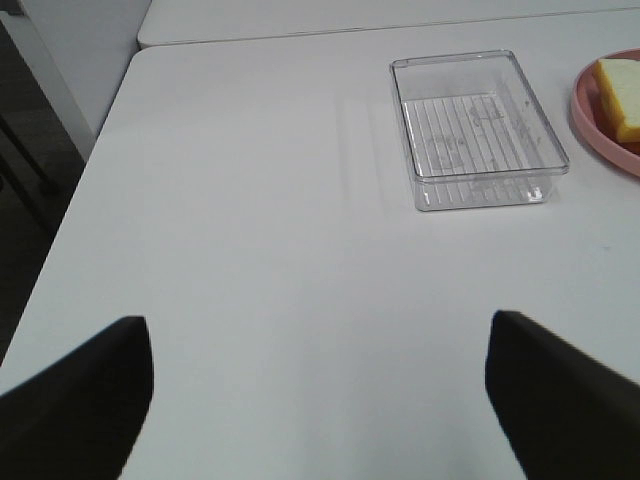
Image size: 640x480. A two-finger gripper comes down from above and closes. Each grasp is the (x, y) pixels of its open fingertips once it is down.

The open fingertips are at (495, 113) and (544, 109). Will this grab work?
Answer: Yes

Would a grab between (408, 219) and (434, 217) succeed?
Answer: No

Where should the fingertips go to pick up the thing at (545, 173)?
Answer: [[393, 152], [415, 150]]

